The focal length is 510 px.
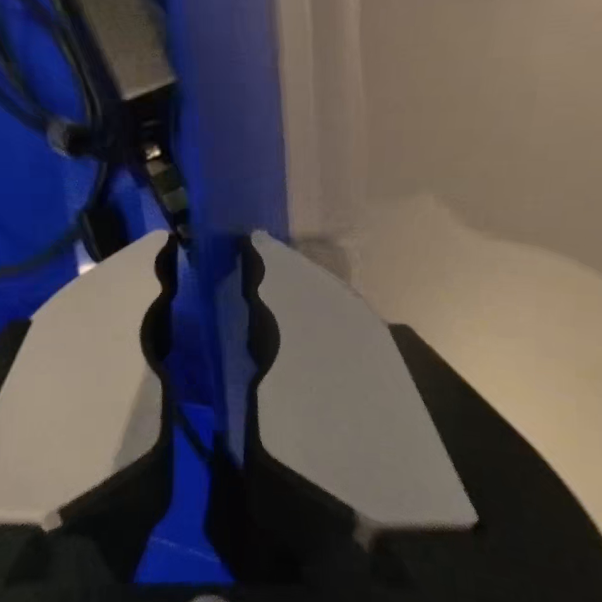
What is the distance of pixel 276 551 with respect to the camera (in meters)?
0.133

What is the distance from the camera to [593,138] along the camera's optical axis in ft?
0.582

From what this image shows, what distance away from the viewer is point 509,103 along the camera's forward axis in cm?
17.8

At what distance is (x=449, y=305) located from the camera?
8.25 inches

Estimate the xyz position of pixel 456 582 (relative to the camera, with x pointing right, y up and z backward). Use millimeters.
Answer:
(16, -31, -63)

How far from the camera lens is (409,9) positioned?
0.173 m

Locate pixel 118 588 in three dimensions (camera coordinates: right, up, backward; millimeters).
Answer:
(-19, -29, -51)

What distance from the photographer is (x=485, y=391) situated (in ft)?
0.720

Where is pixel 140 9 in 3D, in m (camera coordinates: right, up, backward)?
(-0.051, 0.092, -0.148)

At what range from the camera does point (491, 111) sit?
180 millimetres

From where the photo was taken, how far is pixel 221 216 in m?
0.126

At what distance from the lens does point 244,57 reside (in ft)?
0.449

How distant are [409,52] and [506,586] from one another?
0.164 m
